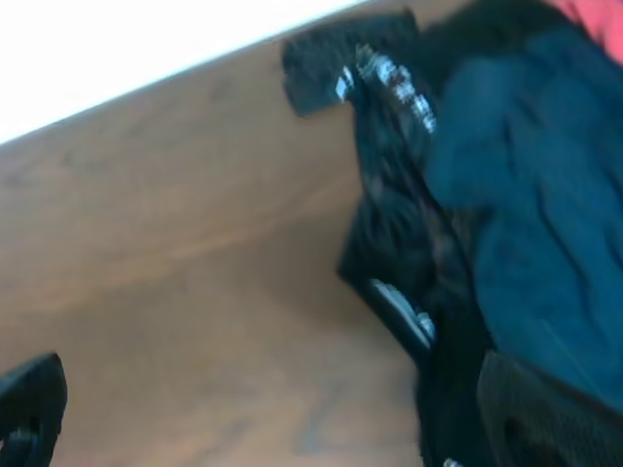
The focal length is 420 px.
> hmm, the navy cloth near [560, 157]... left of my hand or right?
Going by the photo, right.
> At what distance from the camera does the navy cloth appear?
It's roughly 38.5 cm from the lens.
